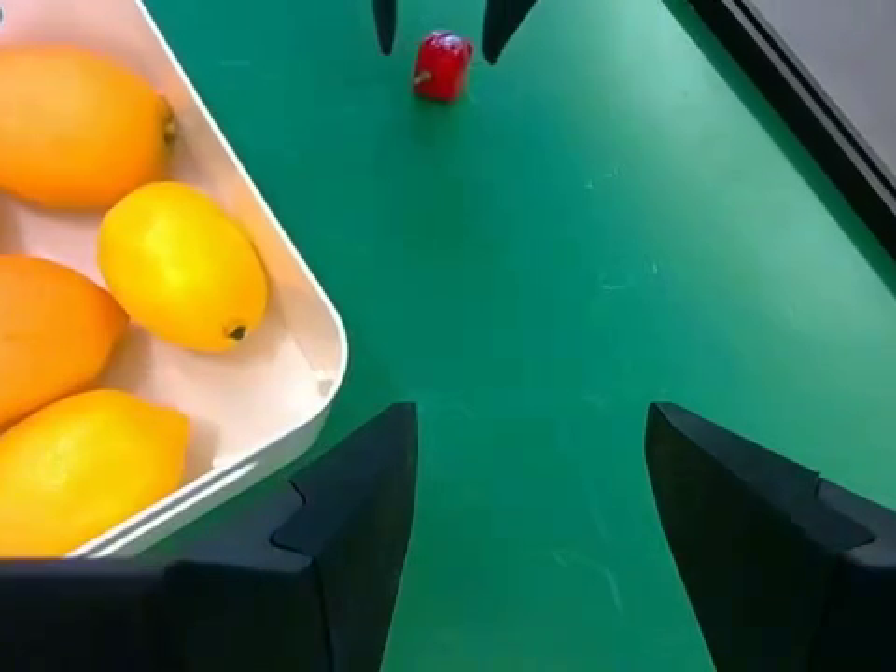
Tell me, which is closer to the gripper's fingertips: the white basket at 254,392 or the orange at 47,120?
The white basket.
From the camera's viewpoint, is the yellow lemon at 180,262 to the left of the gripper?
Yes.
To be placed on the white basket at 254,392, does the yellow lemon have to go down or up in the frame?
Down.
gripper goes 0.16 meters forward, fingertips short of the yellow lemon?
No.
